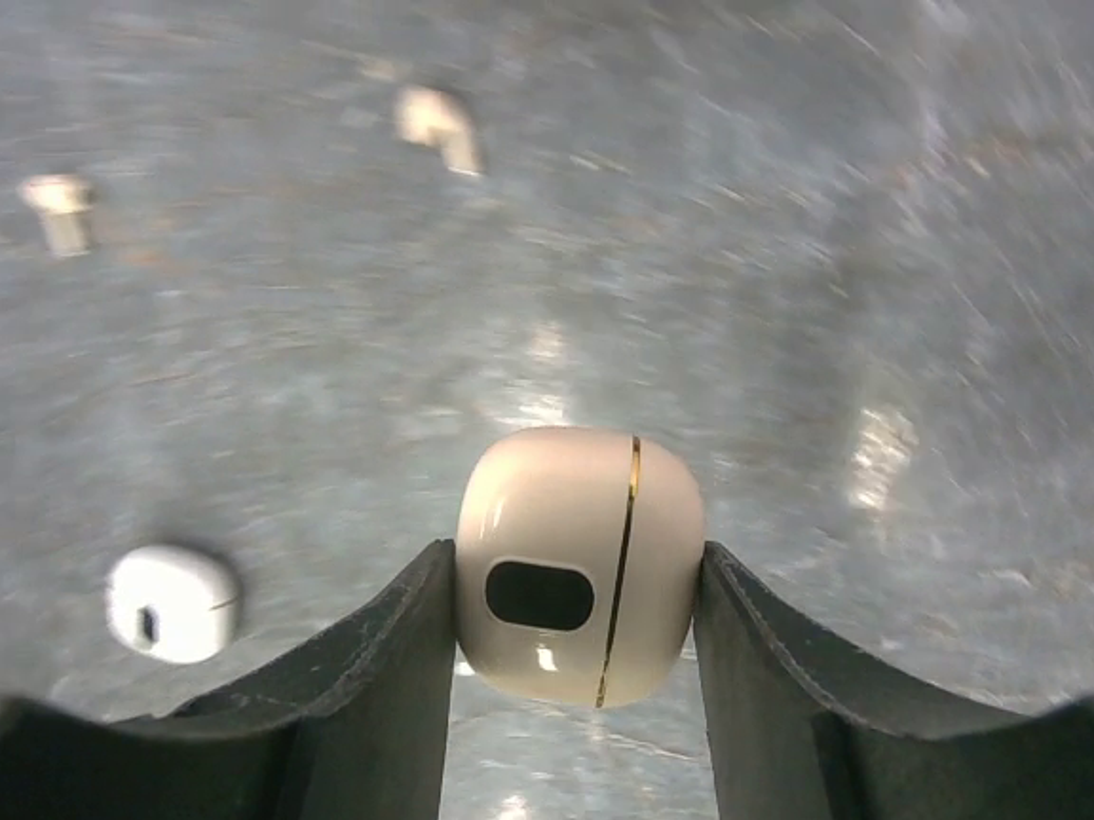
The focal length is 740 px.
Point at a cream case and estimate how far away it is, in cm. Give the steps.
Pixel: (580, 562)
Endpoints: (556, 701), (596, 429)
Apparent size = √((596 − 556)² + (701 − 429)²) = 275 px
Physical size ≈ 5.0 cm
Depth = focal length × physical size / apparent size = 740 × 5.0 / 275 = 13.5 cm
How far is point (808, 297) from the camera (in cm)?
23.4
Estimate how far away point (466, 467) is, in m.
0.278
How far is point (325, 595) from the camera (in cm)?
30.6
